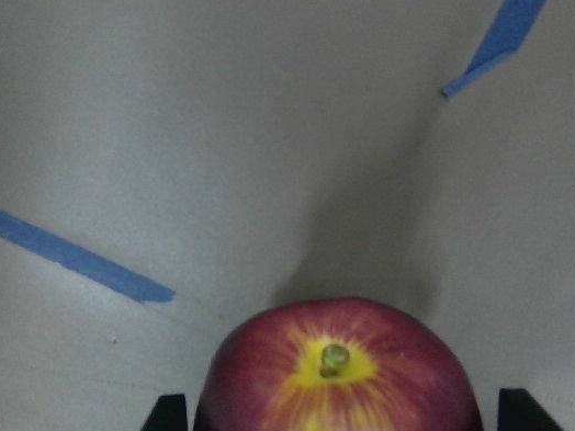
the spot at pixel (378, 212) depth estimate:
157mm
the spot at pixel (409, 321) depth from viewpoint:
136mm
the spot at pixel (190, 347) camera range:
181mm
